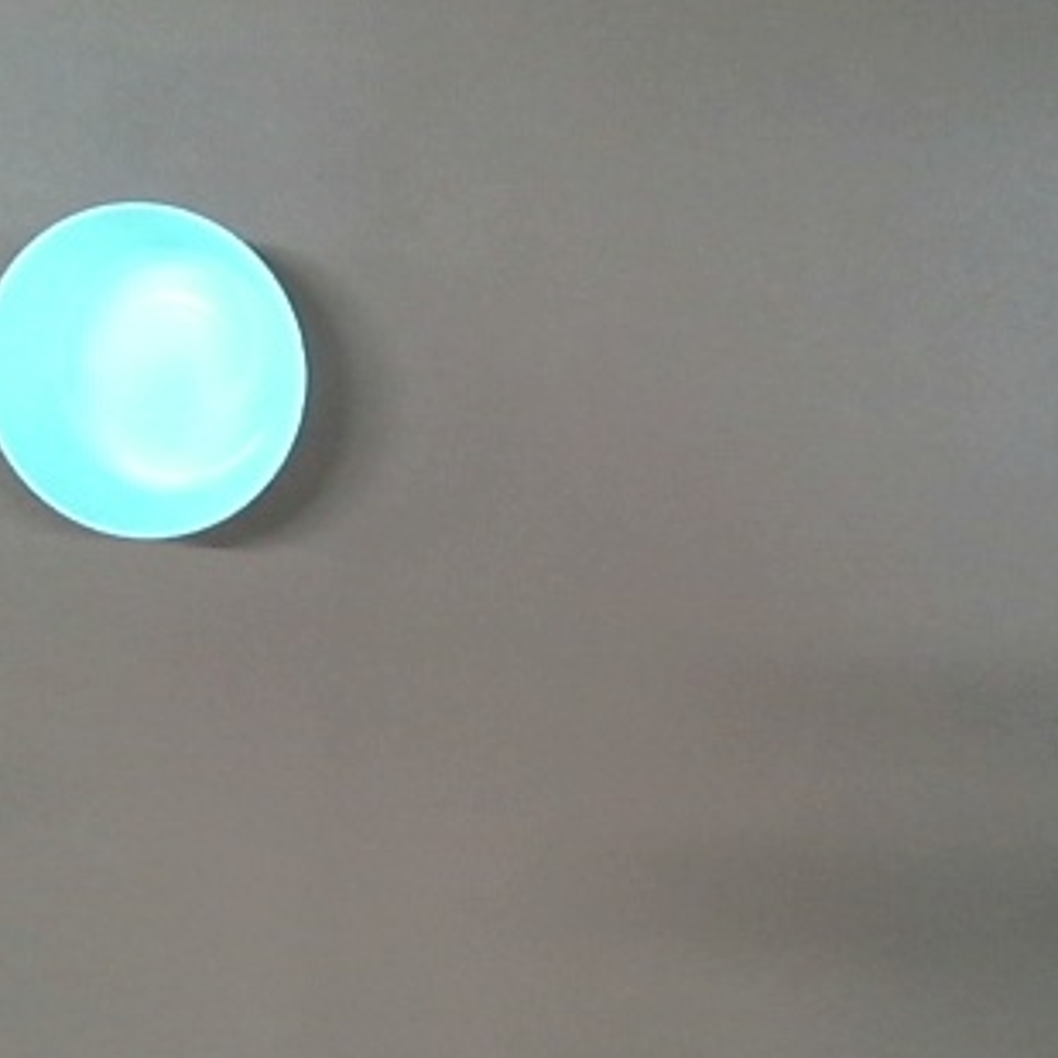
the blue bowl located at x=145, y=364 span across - 12.2 centimeters
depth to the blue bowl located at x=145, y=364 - 51.5 centimeters
